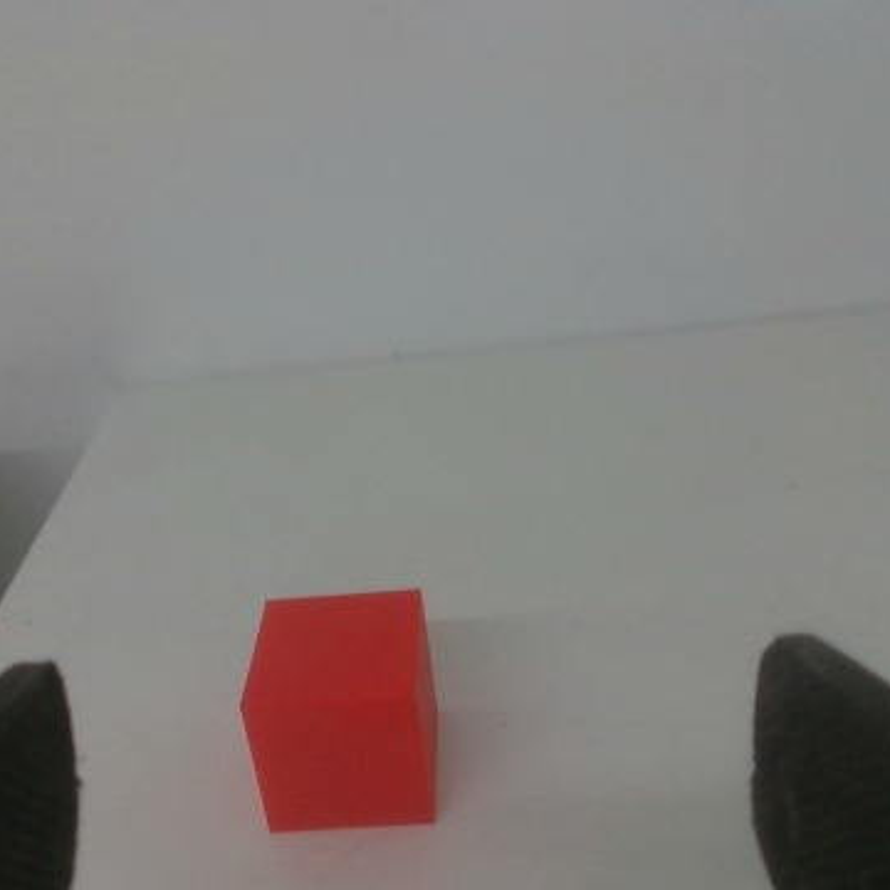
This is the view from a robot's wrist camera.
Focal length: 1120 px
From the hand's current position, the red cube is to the left.
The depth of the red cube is 0.327 m.
